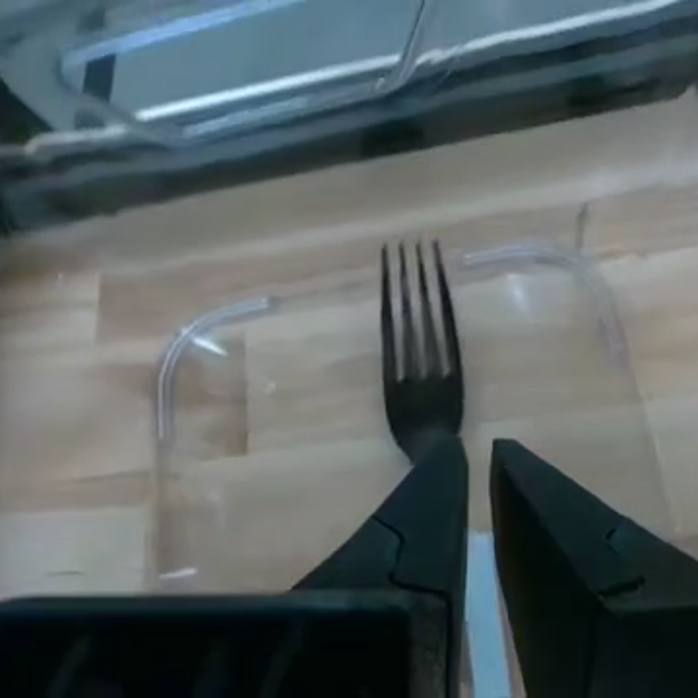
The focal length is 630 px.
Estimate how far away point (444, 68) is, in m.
0.196
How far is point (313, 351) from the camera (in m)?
0.198
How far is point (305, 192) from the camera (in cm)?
21.6
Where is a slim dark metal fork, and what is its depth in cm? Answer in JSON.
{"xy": [421, 359], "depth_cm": 18.7}
